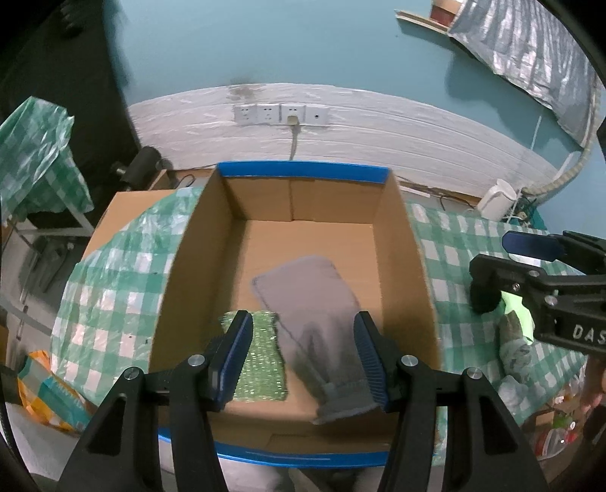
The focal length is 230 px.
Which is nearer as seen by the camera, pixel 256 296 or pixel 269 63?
pixel 256 296

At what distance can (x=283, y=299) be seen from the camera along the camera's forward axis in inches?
10.44

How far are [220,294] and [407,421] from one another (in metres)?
0.28

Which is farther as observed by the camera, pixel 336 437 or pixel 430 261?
pixel 430 261

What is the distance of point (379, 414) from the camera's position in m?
0.21

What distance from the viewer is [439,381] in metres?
0.06

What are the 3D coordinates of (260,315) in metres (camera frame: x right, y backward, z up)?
(-0.046, -0.247, -0.067)

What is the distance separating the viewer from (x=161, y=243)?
0.34 meters

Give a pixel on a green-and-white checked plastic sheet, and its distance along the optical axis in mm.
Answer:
[114, 273], 294 mm

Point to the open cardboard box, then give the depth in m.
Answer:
[212, 242], 0.276 m

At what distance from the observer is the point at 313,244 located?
13.29 inches

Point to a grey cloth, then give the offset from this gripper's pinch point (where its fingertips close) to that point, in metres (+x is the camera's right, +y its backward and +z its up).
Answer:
[303,291], offset (0.003, -0.140, -0.008)

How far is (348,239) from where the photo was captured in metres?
0.34

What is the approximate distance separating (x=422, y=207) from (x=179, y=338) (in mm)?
404

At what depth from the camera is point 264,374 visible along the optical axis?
0.22 m

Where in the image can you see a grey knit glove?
[340, 389]

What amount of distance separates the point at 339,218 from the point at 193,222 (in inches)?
8.35

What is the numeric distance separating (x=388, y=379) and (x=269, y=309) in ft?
0.66

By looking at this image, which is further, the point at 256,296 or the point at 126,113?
the point at 126,113

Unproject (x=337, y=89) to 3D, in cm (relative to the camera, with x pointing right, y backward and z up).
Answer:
(12.0, -62.1, 54.9)

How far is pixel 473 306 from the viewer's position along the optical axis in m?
0.28
